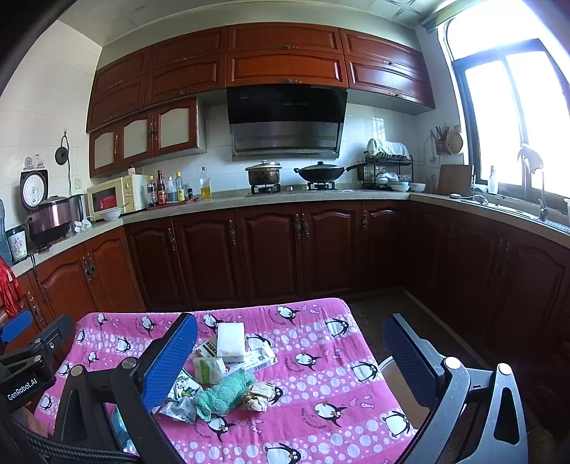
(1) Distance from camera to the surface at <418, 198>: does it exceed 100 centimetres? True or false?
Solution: true
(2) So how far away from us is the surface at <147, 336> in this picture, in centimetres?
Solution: 48.0 centimetres
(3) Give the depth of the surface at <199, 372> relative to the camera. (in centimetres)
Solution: 37.3 centimetres
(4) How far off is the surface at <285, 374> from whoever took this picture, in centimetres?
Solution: 40.0 centimetres
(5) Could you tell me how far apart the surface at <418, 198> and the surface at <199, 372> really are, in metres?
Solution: 1.521 metres
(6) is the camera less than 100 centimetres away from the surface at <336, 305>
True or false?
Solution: true
